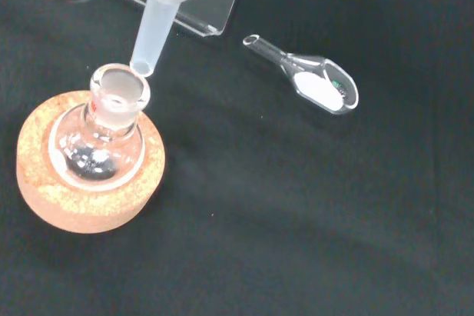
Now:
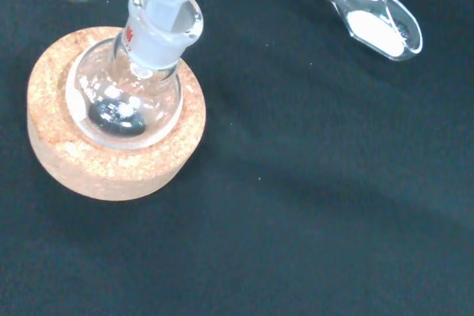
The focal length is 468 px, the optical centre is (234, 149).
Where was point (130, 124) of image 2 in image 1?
[101, 170]
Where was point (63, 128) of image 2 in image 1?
[45, 174]
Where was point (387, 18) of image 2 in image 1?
[325, 78]
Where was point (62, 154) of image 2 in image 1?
[43, 195]
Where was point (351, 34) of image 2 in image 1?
[297, 92]
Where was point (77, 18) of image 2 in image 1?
[62, 81]
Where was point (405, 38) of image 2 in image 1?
[343, 95]
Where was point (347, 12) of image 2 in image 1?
[294, 73]
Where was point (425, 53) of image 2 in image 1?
[362, 107]
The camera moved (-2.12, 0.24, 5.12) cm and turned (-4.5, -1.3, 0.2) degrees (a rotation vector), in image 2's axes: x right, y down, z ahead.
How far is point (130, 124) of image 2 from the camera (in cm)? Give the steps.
Same point in image 1: (101, 170)
Lens distortion: small
Corrected for the turn = (101, 170) rotated by (4.5, 1.3, -0.2) degrees = (112, 134)
Shift in x = 112 − 130 = -18 px
Pixels from centre = 112 − 234 = -122 px
Depth = (focal length × move right − pixels from centre × move ahead) / shift = (468 × (-2.12) − (-122) × 5.12) / (-18) = (-992.16 − (-624.64)) / (-18) = -367.52 / (-18) = 20.4 cm
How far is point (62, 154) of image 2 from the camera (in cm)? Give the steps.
Same point in image 1: (43, 195)
Lens distortion: small
Corrected for the turn = (43, 195) rotated by (4.5, 1.3, -0.2) degrees = (56, 158)
Shift in x = 56 − 62 = -6 px, too small to triangulate
Depth ≈ 19.2 cm
